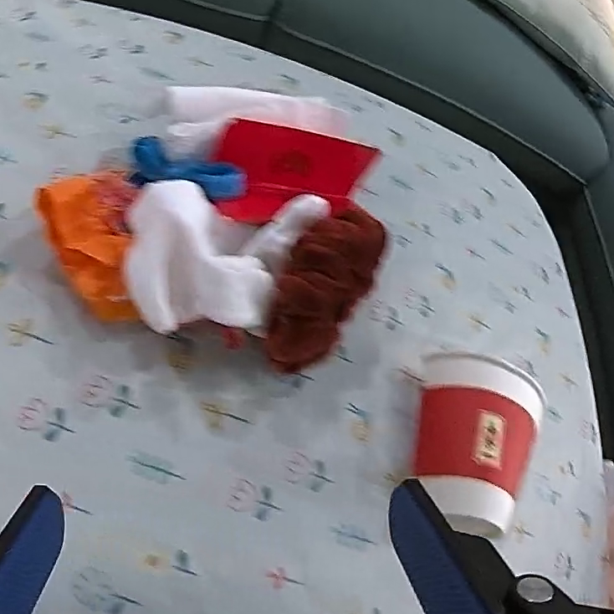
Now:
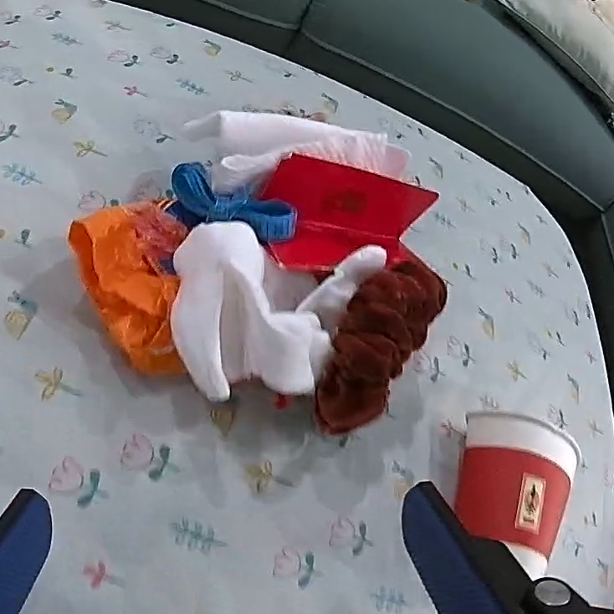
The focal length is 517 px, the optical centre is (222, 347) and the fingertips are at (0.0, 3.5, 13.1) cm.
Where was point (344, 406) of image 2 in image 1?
[286, 340]
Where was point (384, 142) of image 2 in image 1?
[326, 106]
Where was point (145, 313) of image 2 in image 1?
[102, 264]
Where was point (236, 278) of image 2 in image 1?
[181, 227]
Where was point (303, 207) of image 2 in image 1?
[252, 170]
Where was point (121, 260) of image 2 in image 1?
[83, 222]
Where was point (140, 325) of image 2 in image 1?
[97, 275]
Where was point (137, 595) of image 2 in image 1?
[97, 523]
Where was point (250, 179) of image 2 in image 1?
[199, 145]
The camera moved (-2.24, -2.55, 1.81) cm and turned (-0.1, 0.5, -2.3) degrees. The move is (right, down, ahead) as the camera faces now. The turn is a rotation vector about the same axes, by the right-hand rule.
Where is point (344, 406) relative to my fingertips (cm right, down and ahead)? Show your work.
Same point in image 1: (286, 340)
Lens distortion: small
Without the rotation = (286, 340) rotated by (0.1, -0.5, 2.3) degrees = (282, 342)
Parallax in y = 342 - 406 = -64 px
Pixels from centre = 342 - 347 = -5 px
Depth = (focal length * move down - pixels from centre * move ahead) / parallax = (517 * (-2.55) - (-5) * 1.81) / (-64) = (-1318.35 - (-9.05)) / (-64) = -1309.3 / (-64) = 20.5 cm
Right of the camera = (x - centre x) * depth / focal length = (344 - 222) * 20.5 / 517 = 4.8 cm
Down from the camera = (y - centre y) * depth / focal length = (406 - 347) * 20.5 / 517 = 2.3 cm
From the fingertips = (right, down, depth) - fingertips = (4.8, 2.3, 20.5) - (0.0, 3.5, 13.1) = (4.8, -1.2, 7.4) cm
Is that point where the fingertips would close? no
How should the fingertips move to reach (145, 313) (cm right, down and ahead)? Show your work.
Same point in image 1: (102, 264)
Lens distortion: small
Without the rotation = (102, 264) rotated by (0.1, -0.5, 2.3) degrees = (101, 258)
Parallax in y = 258 - 313 = -55 px
Pixels from centre = 258 - 347 = -89 px
Depth = (focal length * move down - pixels from centre * move ahead) / parallax = (517 * (-2.55) - (-89) * 1.81) / (-55) = (-1318.35 - (-161.09)) / (-55) = -1157.26 / (-55) = 21.0 cm
Right of the camera = (x - centre x) * depth / focal length = (145 - 222) * 21.0 / 517 = -3.1 cm
Down from the camera = (y - centre y) * depth / focal length = (313 - 347) * 21.0 / 517 = -1.4 cm
From the fingertips = (right, down, depth) - fingertips = (-3.1, -1.4, 21.0) - (0.0, 3.5, 13.1) = (-3.1, -4.9, 7.9) cm
Is that point where the fingertips would close? no
